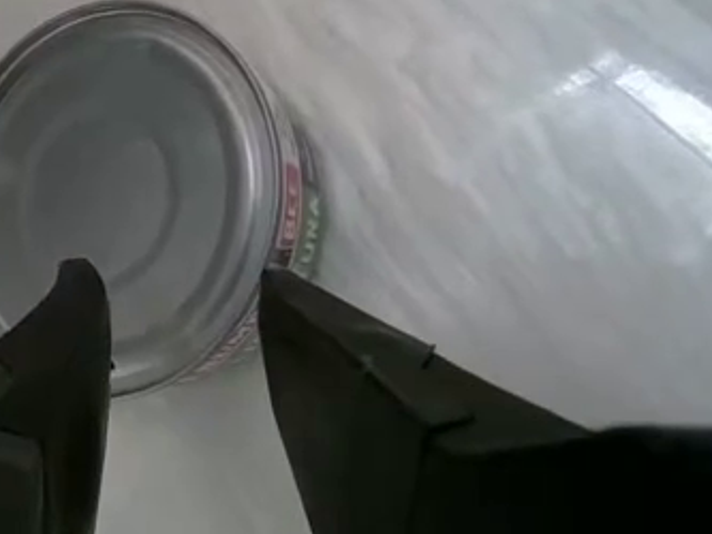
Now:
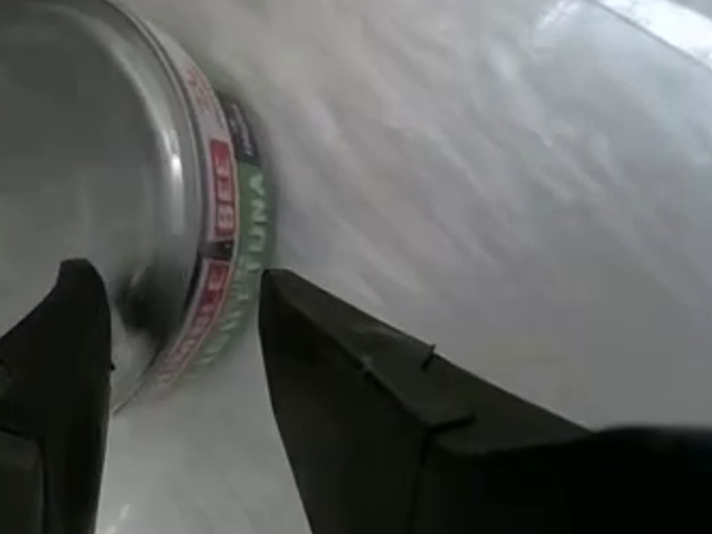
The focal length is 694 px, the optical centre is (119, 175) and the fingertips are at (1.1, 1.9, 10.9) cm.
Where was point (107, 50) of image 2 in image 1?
[211, 77]
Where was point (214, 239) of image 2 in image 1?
[279, 247]
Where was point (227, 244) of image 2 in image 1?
[287, 253]
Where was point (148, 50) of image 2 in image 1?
[246, 82]
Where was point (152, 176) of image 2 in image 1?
[233, 192]
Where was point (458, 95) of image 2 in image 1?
[491, 154]
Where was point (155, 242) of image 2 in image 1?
[233, 243]
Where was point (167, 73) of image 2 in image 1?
[261, 105]
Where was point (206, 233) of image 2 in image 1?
[274, 243]
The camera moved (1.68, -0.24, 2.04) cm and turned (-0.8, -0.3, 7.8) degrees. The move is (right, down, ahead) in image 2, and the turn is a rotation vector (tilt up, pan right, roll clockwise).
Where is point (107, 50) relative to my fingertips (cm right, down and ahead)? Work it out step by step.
In image 1: (211, 77)
Lens distortion: small
With the camera's turn undone = (211, 77) rotated by (0.8, 0.3, -7.8) degrees = (200, 55)
Disparity in x = 200 − 107 = 93 px
Pixels from centre = 200 − 119 = 81 px
Depth = (focal length × move right − pixels from centre × move ahead) / disparity = (694 × 1.68 − 81 × 2.04) / 93 = (1165.92 − 165.24) / 93 = 1000.68 / 93 = 10.8 cm
Right of the camera = (x − centre x) × depth / focal length = (107 − 119) × 10.8 / 694 = -0.2 cm
Down from the camera = (y − centre y) × depth / focal length = (50 − 175) × 10.8 / 694 = -1.9 cm
Offset = (right, down, depth) − fingertips = (-0.2, -1.9, 10.8) − (1.1, 1.9, 10.9) = (-1.3, -3.8, -0.1) cm
Between the fingers? no
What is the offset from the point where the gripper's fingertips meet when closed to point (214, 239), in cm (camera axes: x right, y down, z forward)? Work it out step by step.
In image 1: (279, 247)
Lens distortion: small
With the camera's turn undone = (279, 247) rotated by (0.8, 0.3, -7.8) degrees = (290, 215)
Disparity in x = 290 − 214 = 76 px
Pixels from centre = 290 − 119 = 171 px
Depth = (focal length × move right − pixels from centre × move ahead) / disparity = (694 × 1.68 − 171 × 2.04) / 76 = (1165.92 − 348.84) / 76 = 817.08 / 76 = 10.8 cm
Right of the camera = (x − centre x) × depth / focal length = (214 − 119) × 10.8 / 694 = 1.5 cm
Down from the camera = (y − centre y) × depth / focal length = (239 − 175) × 10.8 / 694 = 1.0 cm
Offset = (right, down, depth) − fingertips = (1.5, 1.0, 10.8) − (1.1, 1.9, 10.9) = (0.4, -0.9, -0.1) cm
Between the fingers? yes
